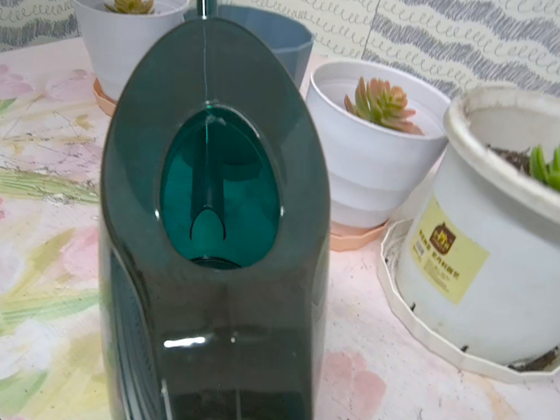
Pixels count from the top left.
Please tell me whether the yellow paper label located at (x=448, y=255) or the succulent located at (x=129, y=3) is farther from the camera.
the succulent

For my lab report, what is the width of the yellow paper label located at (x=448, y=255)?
5.5 cm

